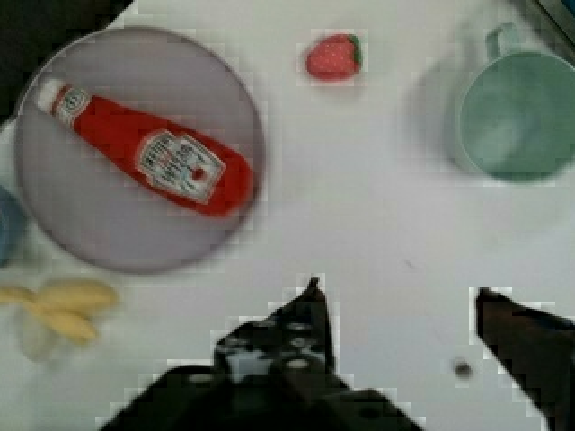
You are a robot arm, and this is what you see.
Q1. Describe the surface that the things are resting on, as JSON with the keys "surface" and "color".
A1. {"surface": "flat tabletop", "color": "white"}

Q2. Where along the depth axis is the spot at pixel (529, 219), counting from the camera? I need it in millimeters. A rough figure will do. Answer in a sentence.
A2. The spot at pixel (529, 219) sits 624mm from the camera.

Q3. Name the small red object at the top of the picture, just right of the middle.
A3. It is a strawberry, probably a toy one.

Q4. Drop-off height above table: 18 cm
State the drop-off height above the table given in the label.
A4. The drop-off height above the table is 18 cm.

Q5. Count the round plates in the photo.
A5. One plate

